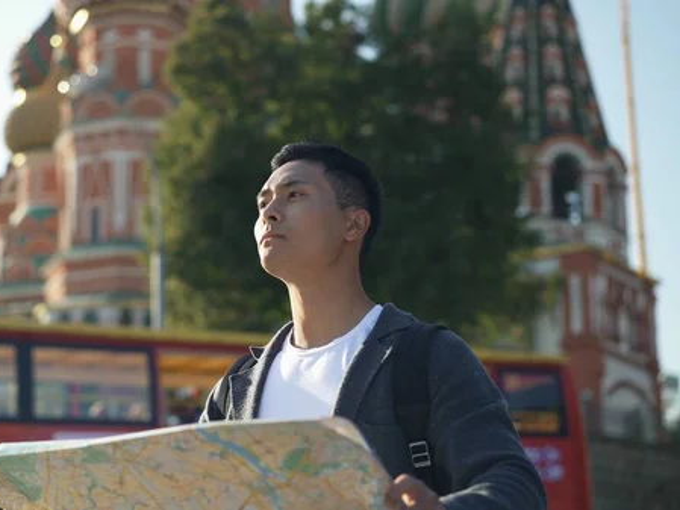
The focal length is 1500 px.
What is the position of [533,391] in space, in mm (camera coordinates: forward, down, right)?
(18958, 1716, 2440)

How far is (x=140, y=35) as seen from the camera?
4053cm

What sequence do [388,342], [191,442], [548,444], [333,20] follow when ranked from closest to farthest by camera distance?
[191,442], [388,342], [548,444], [333,20]

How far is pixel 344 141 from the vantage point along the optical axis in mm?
24756

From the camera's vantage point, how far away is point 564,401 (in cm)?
1915

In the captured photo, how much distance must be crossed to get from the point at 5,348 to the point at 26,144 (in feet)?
109

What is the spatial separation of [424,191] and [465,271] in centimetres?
187

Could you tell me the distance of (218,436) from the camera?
238cm

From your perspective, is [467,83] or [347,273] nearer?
[347,273]

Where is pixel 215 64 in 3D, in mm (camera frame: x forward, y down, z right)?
(24933, -3173, -2065)

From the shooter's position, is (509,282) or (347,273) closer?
(347,273)

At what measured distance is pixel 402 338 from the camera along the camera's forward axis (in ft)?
9.99

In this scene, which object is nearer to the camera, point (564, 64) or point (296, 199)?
point (296, 199)

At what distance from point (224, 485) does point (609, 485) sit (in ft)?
89.3

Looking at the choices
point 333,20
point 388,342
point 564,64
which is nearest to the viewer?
point 388,342

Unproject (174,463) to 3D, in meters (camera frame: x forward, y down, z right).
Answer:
(2.47, 0.34, -0.27)

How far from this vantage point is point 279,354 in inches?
130

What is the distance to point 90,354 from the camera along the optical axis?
16402 mm

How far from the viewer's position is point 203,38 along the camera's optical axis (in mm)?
25101

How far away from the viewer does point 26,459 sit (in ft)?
8.68

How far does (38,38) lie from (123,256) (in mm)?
16478

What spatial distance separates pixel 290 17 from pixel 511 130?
57.6ft

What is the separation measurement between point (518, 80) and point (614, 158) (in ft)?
13.1
